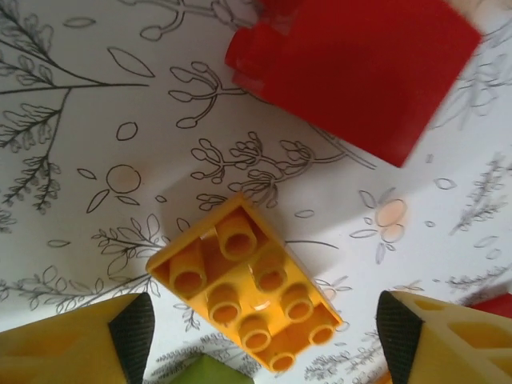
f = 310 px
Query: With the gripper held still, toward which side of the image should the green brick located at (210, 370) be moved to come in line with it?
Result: right
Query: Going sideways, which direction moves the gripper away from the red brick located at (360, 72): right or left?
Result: left
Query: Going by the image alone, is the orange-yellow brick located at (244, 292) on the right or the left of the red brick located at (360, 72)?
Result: left
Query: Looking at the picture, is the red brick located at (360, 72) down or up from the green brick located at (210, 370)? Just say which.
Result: up
